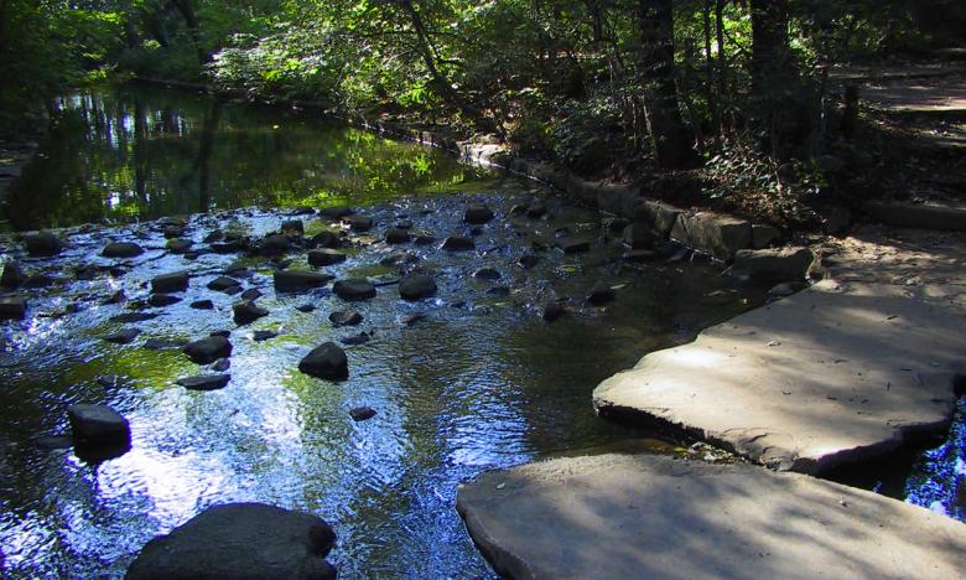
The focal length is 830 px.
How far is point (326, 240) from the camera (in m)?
8.266
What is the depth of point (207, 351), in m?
5.469
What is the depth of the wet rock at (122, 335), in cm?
582.8
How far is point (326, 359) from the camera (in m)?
5.172
